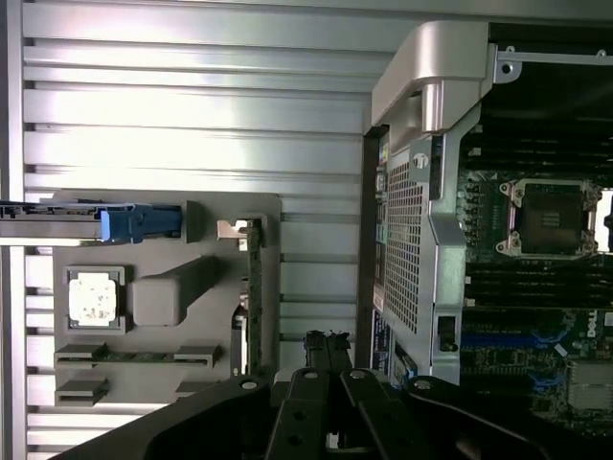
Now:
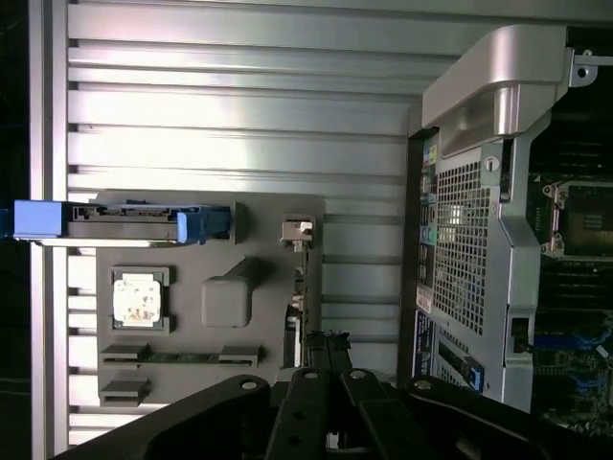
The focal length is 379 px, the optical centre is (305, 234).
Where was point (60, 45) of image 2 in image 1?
[15, 44]
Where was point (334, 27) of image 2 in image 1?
[290, 25]
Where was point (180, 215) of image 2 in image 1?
[103, 213]
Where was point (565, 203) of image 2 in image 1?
[522, 201]
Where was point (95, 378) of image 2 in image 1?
[53, 377]
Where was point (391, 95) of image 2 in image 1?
[347, 93]
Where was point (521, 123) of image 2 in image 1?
[446, 119]
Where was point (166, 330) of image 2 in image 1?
[122, 329]
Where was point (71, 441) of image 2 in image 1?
[30, 441]
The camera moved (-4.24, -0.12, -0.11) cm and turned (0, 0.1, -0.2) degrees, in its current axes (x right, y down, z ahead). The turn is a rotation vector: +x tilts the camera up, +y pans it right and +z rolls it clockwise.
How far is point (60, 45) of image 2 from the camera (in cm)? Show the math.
Match in image 1: (15, 44)
Lens distortion: small
Corrected for the turn = (15, 44) rotated by (0, -0.1, 0.2) degrees = (15, 43)
Disparity in x = 15 - 60 = -45 px
Pixels from centre = 15 - 305 = -290 px
Depth = (focal length * move right - pixels from centre * move ahead) / disparity = (379 * (-4.24) - (-290) * (-0.11)) / (-45) = (-1606.96 - 31.9) / (-45) = -1638.86 / (-45) = 36.4 cm
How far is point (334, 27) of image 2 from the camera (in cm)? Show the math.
Match in image 1: (290, 25)
Lens distortion: small
Corrected for the turn = (290, 25) rotated by (0, -0.1, 0.2) degrees = (290, 25)
Disparity in x = 290 - 334 = -44 px
Pixels from centre = 290 - 305 = -15 px
Depth = (focal length * move right - pixels from centre * move ahead) / disparity = (379 * (-4.24) - (-15) * (-0.11)) / (-44) = (-1606.96 - 1.65) / (-44) = -1608.61 / (-44) = 36.6 cm
